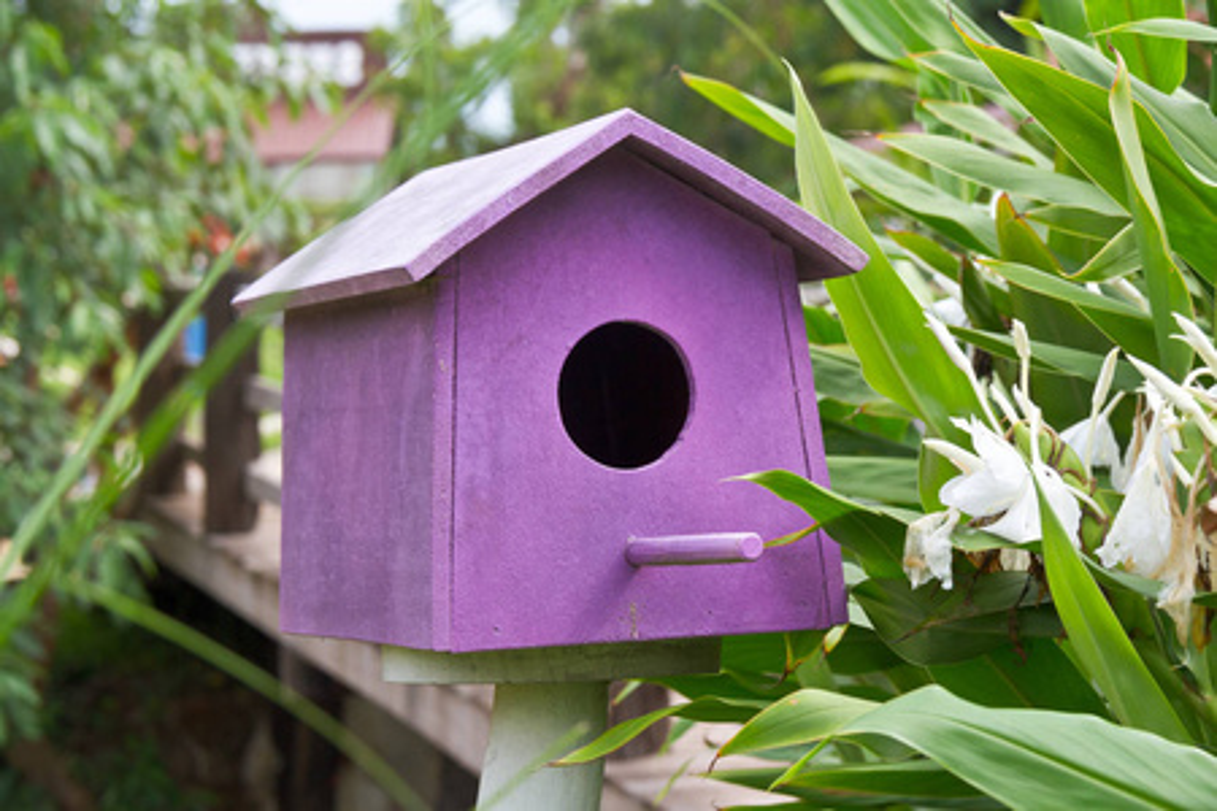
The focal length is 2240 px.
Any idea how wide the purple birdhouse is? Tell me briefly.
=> 217 mm wide.
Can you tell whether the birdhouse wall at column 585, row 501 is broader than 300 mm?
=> No.
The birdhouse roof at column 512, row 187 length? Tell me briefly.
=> Estimated 260 mm.
